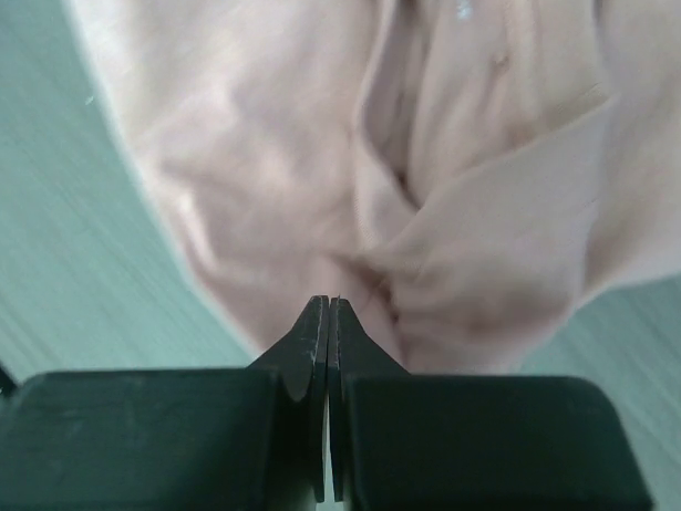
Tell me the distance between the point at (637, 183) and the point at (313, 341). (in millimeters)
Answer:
125 mm
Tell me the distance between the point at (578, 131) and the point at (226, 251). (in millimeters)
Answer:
128 mm
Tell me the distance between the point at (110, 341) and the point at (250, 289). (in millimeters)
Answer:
139 mm
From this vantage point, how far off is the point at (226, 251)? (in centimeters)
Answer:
15.8 cm
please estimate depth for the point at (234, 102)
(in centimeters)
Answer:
14.2 cm
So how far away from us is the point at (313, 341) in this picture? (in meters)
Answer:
0.101 m
